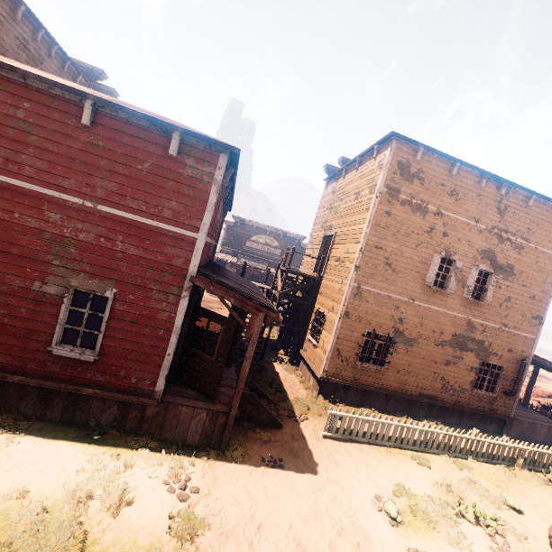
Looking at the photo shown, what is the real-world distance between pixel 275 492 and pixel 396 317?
8.34 m

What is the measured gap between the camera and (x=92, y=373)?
21.8 feet

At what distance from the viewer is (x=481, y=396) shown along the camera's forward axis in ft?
43.8

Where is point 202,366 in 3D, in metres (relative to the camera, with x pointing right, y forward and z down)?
(-1.98, 7.81, 2.44)

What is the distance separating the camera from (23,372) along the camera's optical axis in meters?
6.39

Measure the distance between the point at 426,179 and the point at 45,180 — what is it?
12.6 m

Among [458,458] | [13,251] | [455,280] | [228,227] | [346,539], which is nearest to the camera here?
[346,539]

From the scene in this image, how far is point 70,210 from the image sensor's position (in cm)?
625

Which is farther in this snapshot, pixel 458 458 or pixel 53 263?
pixel 458 458

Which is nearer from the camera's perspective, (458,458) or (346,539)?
(346,539)

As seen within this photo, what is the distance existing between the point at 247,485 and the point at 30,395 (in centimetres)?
528

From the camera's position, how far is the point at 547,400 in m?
18.4

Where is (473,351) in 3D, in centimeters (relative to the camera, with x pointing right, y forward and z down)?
(905, 1306, 343)

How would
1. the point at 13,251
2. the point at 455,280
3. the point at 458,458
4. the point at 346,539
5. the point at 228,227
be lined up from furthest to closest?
the point at 228,227 → the point at 455,280 → the point at 458,458 → the point at 13,251 → the point at 346,539

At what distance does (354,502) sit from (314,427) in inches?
119

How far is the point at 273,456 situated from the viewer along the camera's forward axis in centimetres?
761

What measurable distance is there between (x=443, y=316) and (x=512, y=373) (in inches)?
194

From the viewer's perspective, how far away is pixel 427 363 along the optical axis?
41.7ft

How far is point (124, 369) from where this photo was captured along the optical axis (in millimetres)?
6748

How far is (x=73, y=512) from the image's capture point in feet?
15.7

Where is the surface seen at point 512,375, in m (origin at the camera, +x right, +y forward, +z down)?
(11.26, 13.56, 4.73)

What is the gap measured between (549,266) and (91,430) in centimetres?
1877
